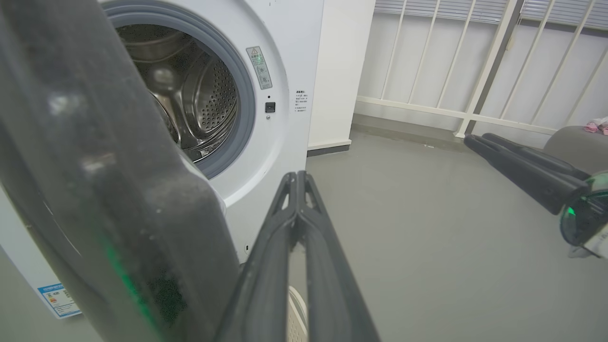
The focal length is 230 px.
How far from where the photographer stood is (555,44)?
1417 millimetres

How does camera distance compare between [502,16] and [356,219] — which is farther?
[502,16]

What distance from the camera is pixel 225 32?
16.01 inches

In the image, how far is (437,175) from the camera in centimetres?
133.4

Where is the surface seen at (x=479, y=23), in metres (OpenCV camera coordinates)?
(1.182, -0.936, 1.505)

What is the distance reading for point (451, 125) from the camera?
1.935m

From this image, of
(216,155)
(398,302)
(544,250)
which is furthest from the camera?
(544,250)

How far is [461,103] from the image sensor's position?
1.807 m

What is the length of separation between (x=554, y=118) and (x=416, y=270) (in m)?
1.808

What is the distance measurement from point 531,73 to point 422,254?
166.2 cm

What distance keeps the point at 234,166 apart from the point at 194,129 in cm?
40.4

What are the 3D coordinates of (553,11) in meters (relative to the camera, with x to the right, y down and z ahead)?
(1.553, -0.940, 1.326)

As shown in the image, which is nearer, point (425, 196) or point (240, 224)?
point (240, 224)

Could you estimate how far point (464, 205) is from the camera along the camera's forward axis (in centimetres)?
109.3

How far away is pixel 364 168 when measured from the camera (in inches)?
52.32

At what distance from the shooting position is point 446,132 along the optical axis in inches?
76.92

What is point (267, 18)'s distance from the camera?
16.17 inches

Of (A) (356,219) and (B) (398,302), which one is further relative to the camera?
(A) (356,219)

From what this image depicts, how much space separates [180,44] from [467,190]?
4.687ft

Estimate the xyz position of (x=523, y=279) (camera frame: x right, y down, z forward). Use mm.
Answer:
(742, 391, 746)

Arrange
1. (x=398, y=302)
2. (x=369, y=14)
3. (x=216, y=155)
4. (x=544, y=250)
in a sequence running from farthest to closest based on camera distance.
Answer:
(x=369, y=14), (x=544, y=250), (x=398, y=302), (x=216, y=155)

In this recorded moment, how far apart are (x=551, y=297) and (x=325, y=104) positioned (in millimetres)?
1165

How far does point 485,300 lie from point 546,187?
2.333 ft
